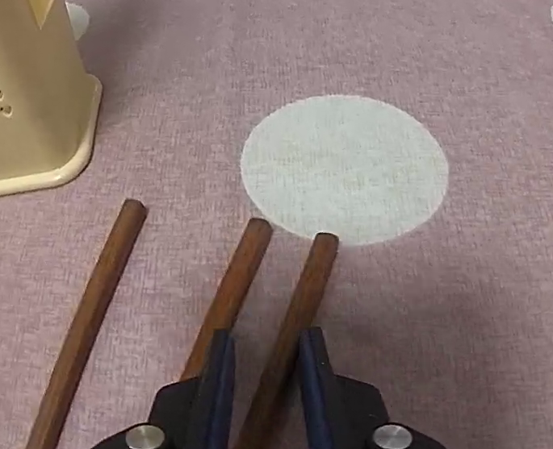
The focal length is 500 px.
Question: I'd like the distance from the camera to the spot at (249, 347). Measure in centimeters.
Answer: 13.3 cm.

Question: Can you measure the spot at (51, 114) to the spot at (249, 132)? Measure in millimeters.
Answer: 72 mm.

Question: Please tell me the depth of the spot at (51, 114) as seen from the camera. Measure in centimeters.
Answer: 15.5 cm.

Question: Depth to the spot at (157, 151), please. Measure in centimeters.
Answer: 17.8 cm.

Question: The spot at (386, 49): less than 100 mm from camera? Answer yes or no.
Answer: No.

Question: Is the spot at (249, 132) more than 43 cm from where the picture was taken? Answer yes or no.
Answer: No.

